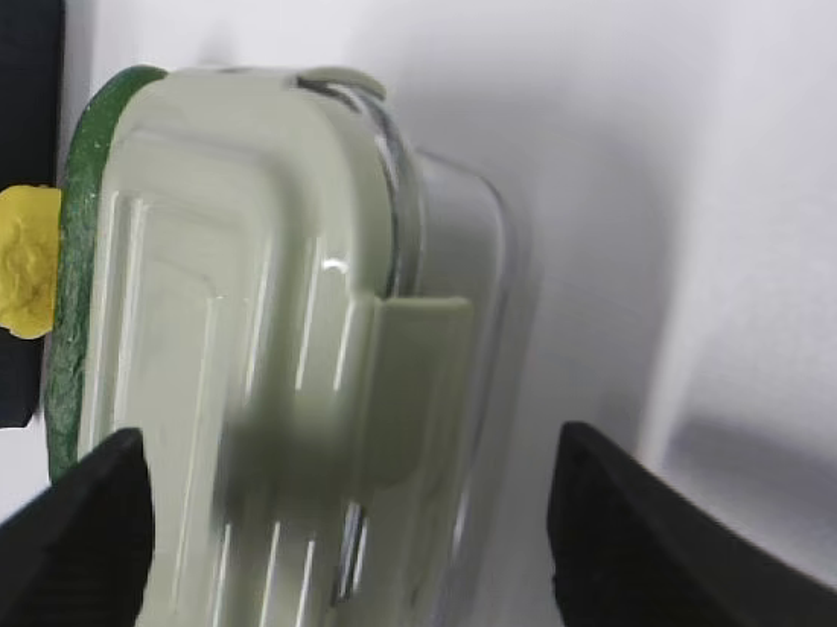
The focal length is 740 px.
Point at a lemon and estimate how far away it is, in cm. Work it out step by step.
Location: (17, 241)
Edge pixels: (11, 333), (20, 185)
Size in pixels = √((20 − 11)² + (333 − 185)²) = 148 px
Physical size ≈ 6.5 cm
Distance from the camera = focal length × physical size / size in pixels = 740 × 6.5 / 148 = 32.5 cm
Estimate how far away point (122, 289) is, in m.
0.169
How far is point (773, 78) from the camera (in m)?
0.113
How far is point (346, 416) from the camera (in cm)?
11.7
